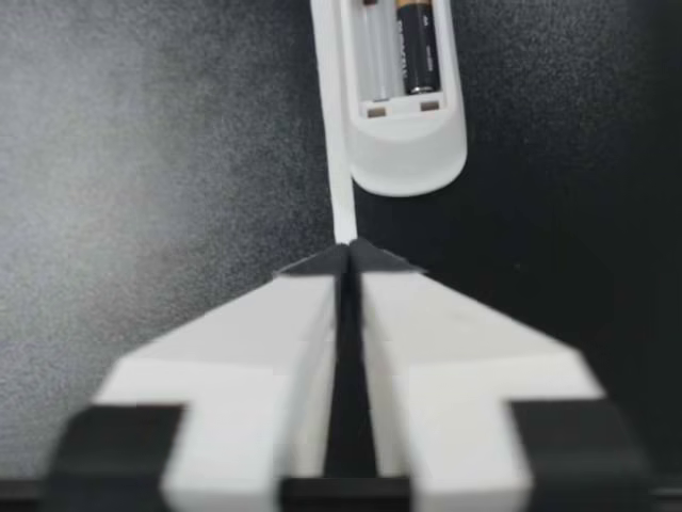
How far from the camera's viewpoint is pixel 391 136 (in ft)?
0.833

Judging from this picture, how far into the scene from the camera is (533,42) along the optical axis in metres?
0.274

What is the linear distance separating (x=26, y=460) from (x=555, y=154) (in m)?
0.252

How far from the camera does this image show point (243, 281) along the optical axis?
0.279m

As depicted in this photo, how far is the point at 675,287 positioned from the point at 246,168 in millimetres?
178

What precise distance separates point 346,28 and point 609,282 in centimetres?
14.2

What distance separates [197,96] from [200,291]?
3.21 inches

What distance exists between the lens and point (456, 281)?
0.273 meters

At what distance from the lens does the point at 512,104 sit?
27.4 cm

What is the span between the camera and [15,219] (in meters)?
0.288

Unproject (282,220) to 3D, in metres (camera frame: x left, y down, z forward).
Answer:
(0.023, -0.019, 0.279)

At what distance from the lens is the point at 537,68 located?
0.273 meters

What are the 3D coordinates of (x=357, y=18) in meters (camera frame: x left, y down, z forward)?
(-0.007, -0.095, 0.259)

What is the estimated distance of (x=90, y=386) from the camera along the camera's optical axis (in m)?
0.283

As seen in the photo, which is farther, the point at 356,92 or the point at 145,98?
the point at 145,98

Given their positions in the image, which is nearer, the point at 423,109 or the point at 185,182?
the point at 423,109

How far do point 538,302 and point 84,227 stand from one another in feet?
0.622

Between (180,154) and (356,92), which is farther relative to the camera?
(180,154)

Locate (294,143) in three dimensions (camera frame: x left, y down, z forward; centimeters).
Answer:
(1.8, -5.0, 28.0)

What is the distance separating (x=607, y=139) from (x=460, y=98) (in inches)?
2.54

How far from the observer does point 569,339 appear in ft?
0.884
